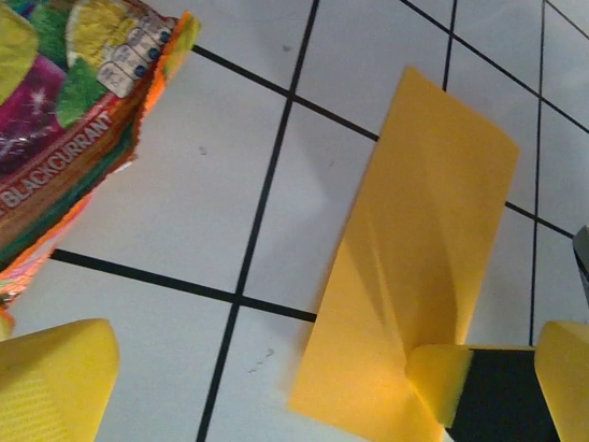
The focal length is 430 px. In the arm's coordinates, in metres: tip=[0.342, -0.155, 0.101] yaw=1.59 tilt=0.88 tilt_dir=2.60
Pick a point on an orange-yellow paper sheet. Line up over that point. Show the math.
Orange-yellow paper sheet: at (415, 245)
Spot straight below the gripper: (199, 319)
Error right in the image ~ 0.117 m
Error up in the image ~ 0.037 m
Image right, in the arm's axes = (cos(yaw), sin(yaw)) = (cos(1.59), sin(1.59)) = (-0.019, 1.000)
Image up, in the arm's axes = (-sin(yaw), cos(yaw)) = (-1.000, -0.019)
Move = error right * image right + error up * image up = 0.117 * (-0.019, 1.000) + 0.037 * (-1.000, -0.019) = (-0.039, 0.116) m
Target = tip + move = (0.342, -0.155) + (-0.039, 0.116) = (0.303, -0.039) m
Distance to move = sqrt((-0.039)**2 + 0.116**2) = 0.122 m
Lined up before the move (within 0.02 m)? 0.122 >= 0.02, so no
